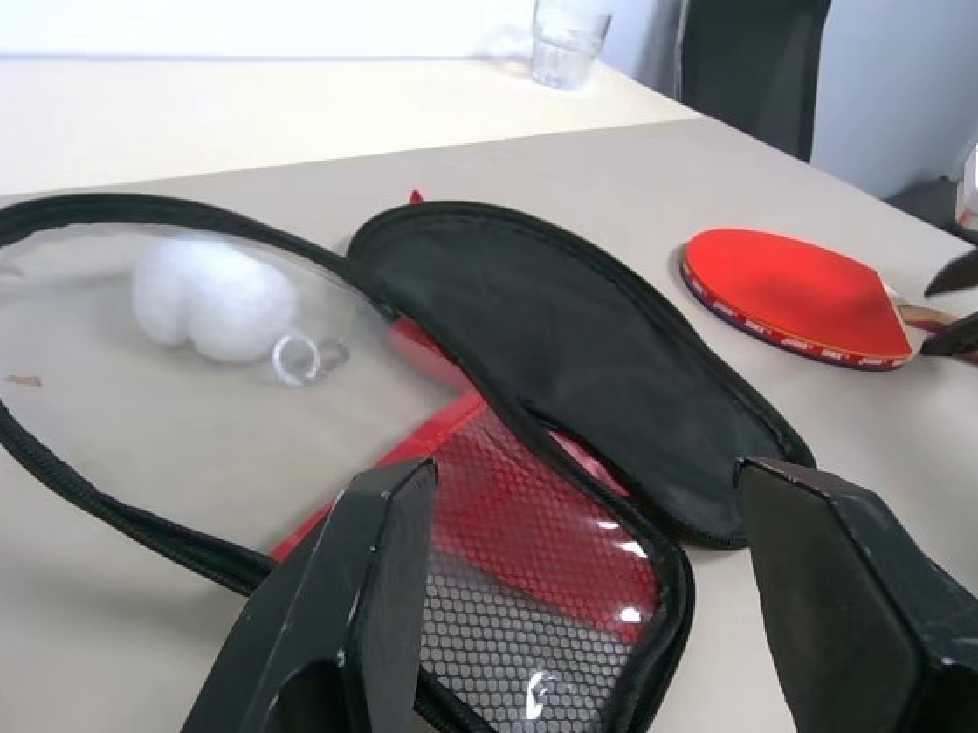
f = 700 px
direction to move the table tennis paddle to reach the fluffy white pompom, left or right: left
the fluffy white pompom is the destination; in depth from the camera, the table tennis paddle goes closer
